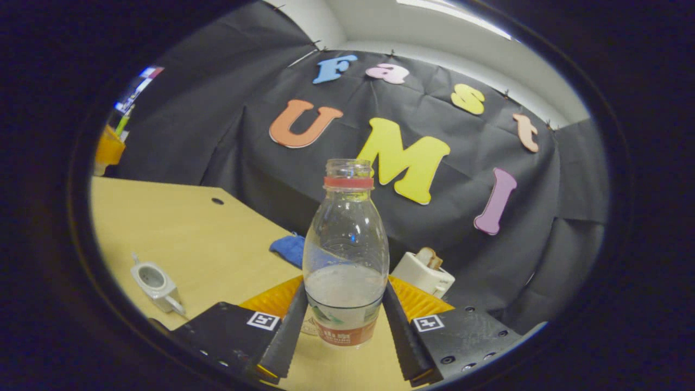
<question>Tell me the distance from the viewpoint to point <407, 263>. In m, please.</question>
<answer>About 0.517 m from the camera.</answer>
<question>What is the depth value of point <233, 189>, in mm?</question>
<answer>Roughly 770 mm from the viewpoint.</answer>
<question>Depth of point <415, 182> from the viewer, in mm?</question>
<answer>About 627 mm.</answer>
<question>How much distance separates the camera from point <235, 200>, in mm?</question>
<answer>About 733 mm.</answer>
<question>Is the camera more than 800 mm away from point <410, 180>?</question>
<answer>no</answer>
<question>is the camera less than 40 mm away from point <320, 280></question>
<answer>no</answer>
